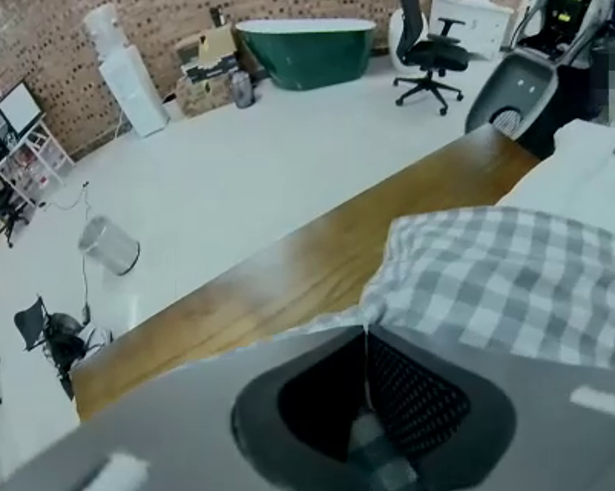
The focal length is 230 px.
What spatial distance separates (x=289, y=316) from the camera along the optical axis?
0.329 m

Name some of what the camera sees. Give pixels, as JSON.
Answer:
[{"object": "checked pillowcase", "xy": [543, 278]}]

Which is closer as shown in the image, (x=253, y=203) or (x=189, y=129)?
(x=253, y=203)

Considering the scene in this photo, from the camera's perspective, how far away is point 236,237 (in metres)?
1.341

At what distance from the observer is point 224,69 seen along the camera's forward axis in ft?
5.949

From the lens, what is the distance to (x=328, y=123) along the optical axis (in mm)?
1681

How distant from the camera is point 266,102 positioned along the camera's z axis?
6.551 ft

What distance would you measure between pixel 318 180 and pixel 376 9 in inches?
93.94

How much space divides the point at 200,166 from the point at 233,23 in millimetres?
1539

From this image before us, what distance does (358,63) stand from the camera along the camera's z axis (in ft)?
6.037

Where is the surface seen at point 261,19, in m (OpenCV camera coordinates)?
(-0.610, -2.228, 1.757)

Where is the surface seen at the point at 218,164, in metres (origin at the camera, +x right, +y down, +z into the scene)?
(-0.676, -0.575, 1.672)

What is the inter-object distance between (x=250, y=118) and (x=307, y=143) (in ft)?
2.267

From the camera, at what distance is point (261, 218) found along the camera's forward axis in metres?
1.363

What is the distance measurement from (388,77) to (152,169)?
241.3 centimetres

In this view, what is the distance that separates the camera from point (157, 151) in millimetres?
1940

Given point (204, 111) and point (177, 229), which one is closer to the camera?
point (177, 229)
